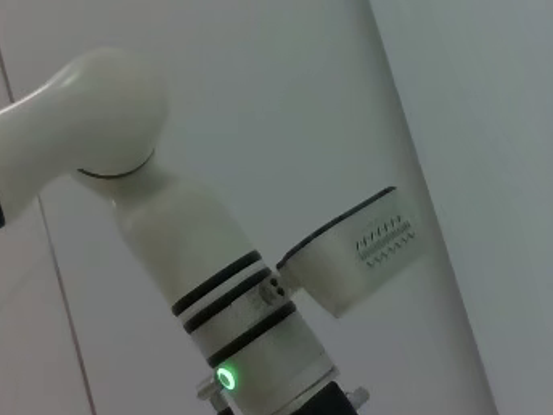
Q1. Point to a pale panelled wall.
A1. [548, 94]

